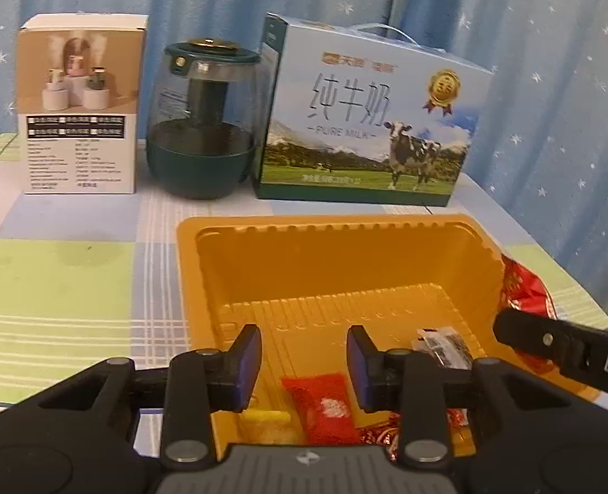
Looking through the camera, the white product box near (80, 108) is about 349 mm away.
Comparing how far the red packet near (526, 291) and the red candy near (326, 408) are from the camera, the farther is the red candy.
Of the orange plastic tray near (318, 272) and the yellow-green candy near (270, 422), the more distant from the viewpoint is the orange plastic tray.
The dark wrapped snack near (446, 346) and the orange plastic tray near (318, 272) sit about 119 mm from each other.
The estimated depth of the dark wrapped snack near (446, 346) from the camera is 297 mm.
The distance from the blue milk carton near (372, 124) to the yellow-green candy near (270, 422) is 349 mm.
